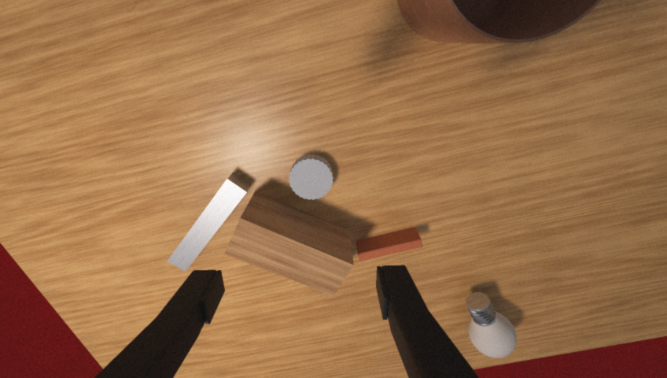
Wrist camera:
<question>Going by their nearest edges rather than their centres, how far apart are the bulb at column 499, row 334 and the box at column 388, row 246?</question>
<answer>9.5 cm</answer>
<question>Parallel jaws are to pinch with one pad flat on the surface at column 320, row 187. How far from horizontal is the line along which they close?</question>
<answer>90°</answer>
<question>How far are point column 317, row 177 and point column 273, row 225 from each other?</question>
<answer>6.0 cm</answer>
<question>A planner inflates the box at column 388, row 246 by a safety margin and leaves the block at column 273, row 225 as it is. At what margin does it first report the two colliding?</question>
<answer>1.1 cm</answer>
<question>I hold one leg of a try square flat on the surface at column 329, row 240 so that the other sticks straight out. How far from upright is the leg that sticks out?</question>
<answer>90°</answer>
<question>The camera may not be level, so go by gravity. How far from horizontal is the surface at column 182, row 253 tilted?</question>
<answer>0°</answer>
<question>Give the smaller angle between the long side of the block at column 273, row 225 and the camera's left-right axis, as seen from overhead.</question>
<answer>27°</answer>
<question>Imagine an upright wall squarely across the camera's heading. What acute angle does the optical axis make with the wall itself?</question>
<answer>24°</answer>
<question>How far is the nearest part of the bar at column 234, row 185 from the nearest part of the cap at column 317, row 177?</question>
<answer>4.0 cm</answer>
